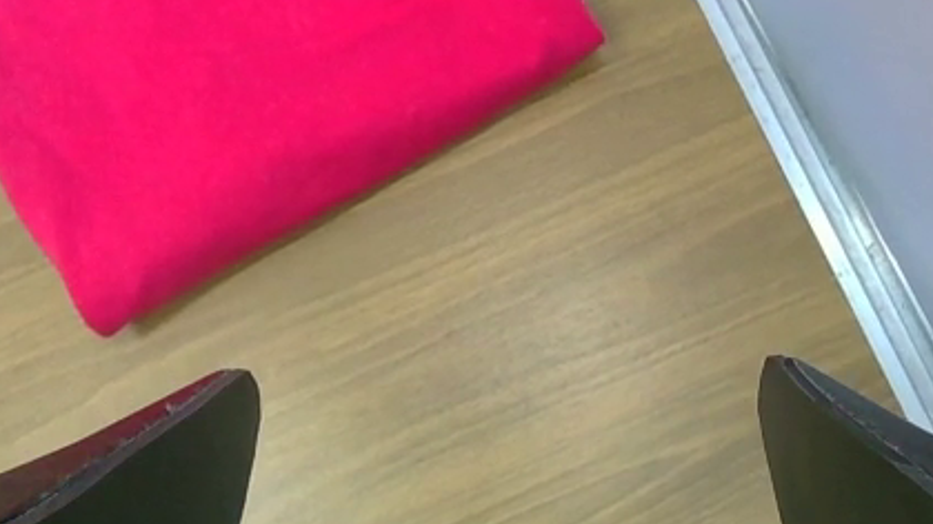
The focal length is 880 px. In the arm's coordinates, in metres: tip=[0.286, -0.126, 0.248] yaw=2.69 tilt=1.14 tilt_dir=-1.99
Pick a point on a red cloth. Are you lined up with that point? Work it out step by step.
Red cloth: pixel (212, 25)
Where the gripper would land if lowered vertically: (560, 454)
Error right in the image ≈ -0.146 m
Error up in the image ≈ 0.180 m
Image right, in the arm's axes = (cos(yaw), sin(yaw)) = (cos(2.69), sin(2.69)) = (-0.900, 0.436)
Image up, in the arm's axes = (-sin(yaw), cos(yaw)) = (-0.436, -0.900)
Move = error right × image right + error up × image up = -0.146 × (-0.900, 0.436) + 0.180 × (-0.436, -0.900) = (0.053, -0.226) m
Goal = tip + move = (0.286, -0.126) + (0.053, -0.226) = (0.339, -0.352) m
Distance to move = √(0.053² + (-0.226)²) = 0.232 m
Lined up (within 0.02 m)? 0.232 ≥ 0.02, so no
